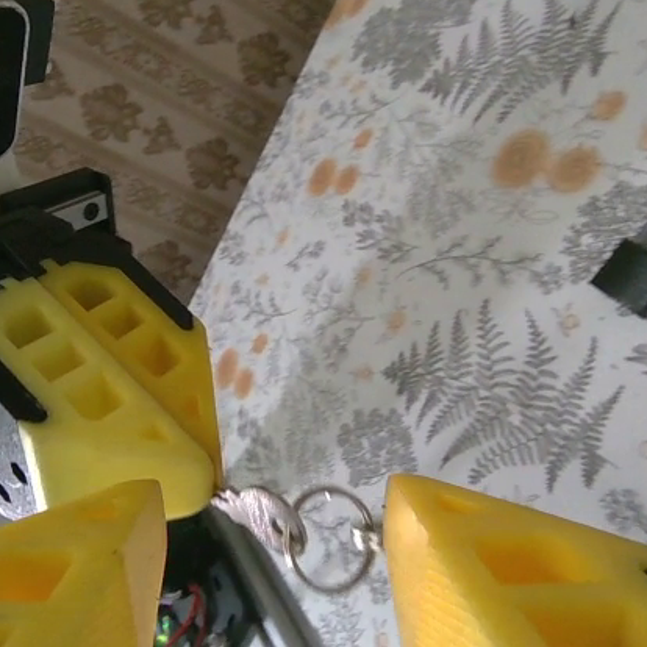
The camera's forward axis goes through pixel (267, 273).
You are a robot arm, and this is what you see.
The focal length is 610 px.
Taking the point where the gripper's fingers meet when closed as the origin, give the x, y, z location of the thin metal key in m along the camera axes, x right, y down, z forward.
(-0.003, 0.012, 0.031)
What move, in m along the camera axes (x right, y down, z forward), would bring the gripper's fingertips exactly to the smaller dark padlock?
(0.171, -0.034, 0.189)
